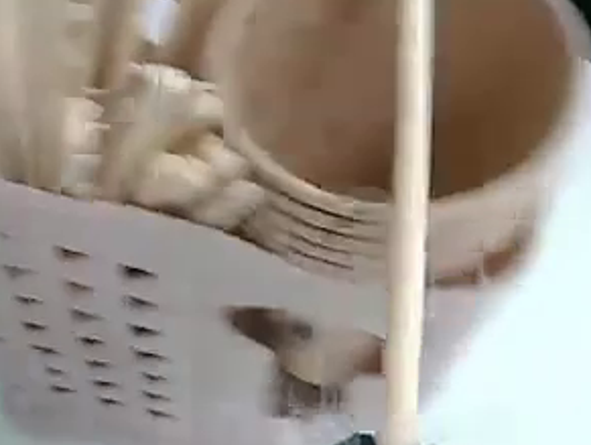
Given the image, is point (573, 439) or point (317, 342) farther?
point (573, 439)

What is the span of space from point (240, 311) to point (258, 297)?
0.051ft

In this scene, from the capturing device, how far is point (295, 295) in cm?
22.3

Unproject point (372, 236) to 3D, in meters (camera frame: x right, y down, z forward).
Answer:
(0.016, 0.003, 0.197)

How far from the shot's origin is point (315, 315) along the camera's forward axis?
9.05 inches

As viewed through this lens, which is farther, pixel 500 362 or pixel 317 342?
pixel 500 362

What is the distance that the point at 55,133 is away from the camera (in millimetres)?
222

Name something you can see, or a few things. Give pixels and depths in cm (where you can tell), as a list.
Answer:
- stacked paper cups (376, 96)
- basket (92, 340): 26.5 cm
- held chopstick (409, 196)

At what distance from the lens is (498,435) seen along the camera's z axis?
0.33m

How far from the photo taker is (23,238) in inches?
8.84

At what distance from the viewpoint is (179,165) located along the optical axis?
0.664 ft

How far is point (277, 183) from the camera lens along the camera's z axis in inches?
7.63

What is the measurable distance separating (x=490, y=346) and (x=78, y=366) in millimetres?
157

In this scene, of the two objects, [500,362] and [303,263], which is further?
[500,362]

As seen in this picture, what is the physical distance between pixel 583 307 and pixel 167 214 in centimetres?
21.3

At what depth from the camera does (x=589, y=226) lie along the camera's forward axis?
0.39 meters

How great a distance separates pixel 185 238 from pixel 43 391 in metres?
0.11

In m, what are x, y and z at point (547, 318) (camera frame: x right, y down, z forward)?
(0.101, 0.038, 0.360)
